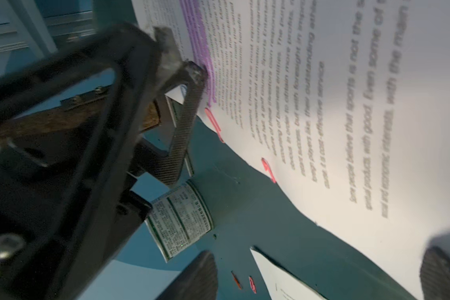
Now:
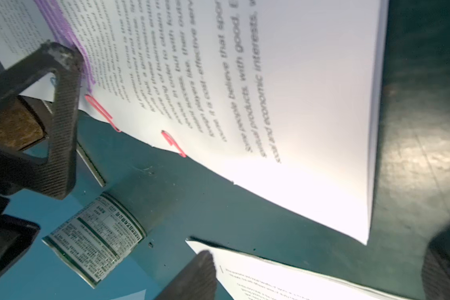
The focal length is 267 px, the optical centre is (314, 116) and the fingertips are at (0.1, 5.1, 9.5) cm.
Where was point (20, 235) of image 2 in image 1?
[140, 211]
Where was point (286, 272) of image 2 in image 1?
out of view
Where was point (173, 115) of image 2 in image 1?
[279, 154]
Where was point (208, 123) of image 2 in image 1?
[315, 171]
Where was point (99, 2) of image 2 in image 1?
[238, 46]
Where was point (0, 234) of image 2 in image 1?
[131, 208]
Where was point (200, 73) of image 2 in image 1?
[319, 134]
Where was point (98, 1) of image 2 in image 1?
[238, 45]
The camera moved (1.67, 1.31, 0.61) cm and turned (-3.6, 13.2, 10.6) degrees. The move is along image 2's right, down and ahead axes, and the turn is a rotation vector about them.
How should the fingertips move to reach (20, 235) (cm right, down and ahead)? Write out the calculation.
Match in image 1: (140, 211)
Lens distortion: small
Without the rotation = (140, 211) rotated by (3.6, -13.2, -10.6) degrees = (67, 250)
Disparity in x = 67 - 20 = 47 px
Pixels from centre = 67 - 314 = -247 px
Depth = (focal length * move right - pixels from centre * move ahead) / disparity = (267 * 1.67 - (-247) * 0.61) / 47 = (445.89 - (-150.67)) / 47 = 596.56 / 47 = 12.7 cm
Right of the camera: about -14.0 cm
Down from the camera: about 5.3 cm
Offset = (right, down, depth) - fingertips = (-14.0, 5.3, 12.7) - (0.1, 5.1, 9.5) = (-14.1, 0.2, 3.2) cm
Between the fingers? no
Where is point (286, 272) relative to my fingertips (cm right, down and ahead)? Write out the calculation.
Match in image 1: out of view, so can't triangulate
Depth: about 16.4 cm
Right of the camera: about -1.7 cm
Down from the camera: about 9.0 cm
Offset = (right, down, depth) - fingertips = (-1.7, 9.0, 16.4) - (0.1, 5.1, 9.5) = (-1.8, 3.9, 6.9) cm
Between the fingers? no
